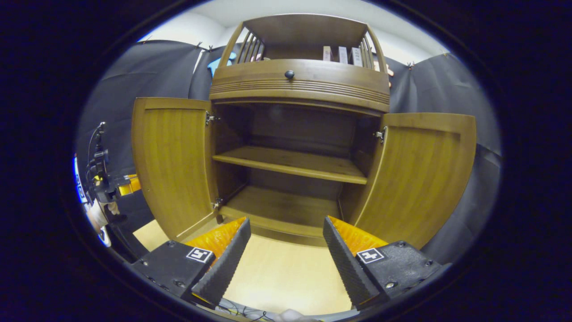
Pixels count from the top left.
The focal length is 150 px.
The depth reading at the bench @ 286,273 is 32.0 centimeters.
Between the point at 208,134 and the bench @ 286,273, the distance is 54.2 centimeters.
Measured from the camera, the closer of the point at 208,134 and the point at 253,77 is the point at 253,77.
